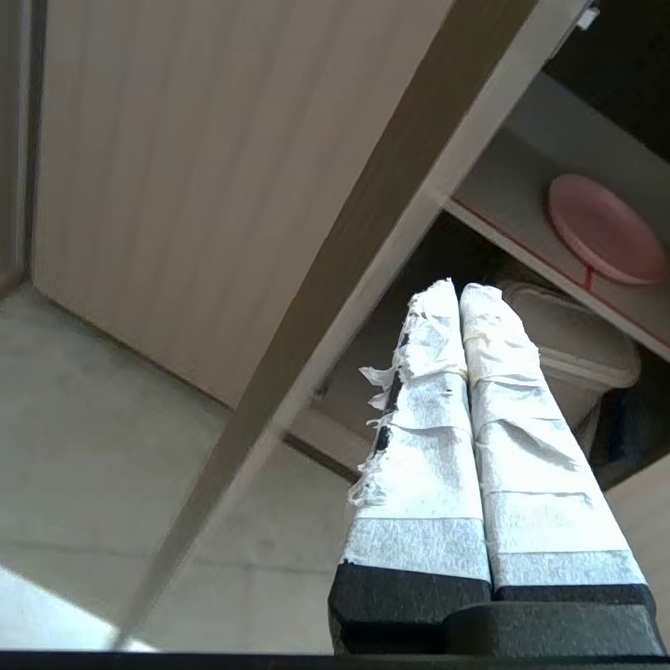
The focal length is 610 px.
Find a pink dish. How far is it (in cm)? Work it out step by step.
Position in the image: (603, 231)
Endpoints: (549, 186), (662, 280)
Size in pixels = √((662 - 549)² + (280 - 186)²) = 147 px
Physical size ≈ 19.9 cm
Distance from the camera = focal length · physical size / size in pixels = 610 · 19.9 / 147 = 82.6 cm
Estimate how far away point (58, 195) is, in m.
0.735
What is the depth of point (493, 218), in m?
0.748
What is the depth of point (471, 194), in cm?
74.7
